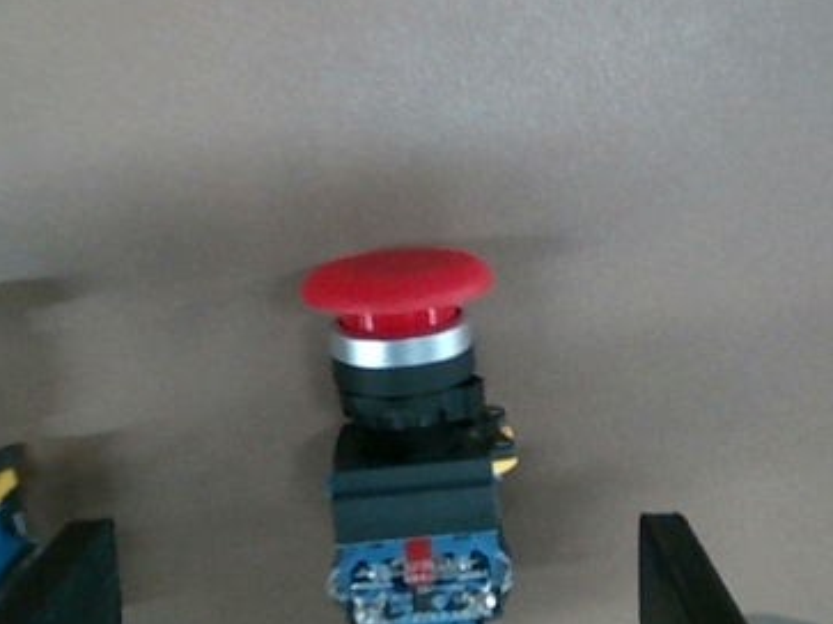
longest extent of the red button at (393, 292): 1.4 in
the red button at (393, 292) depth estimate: 7.0 in
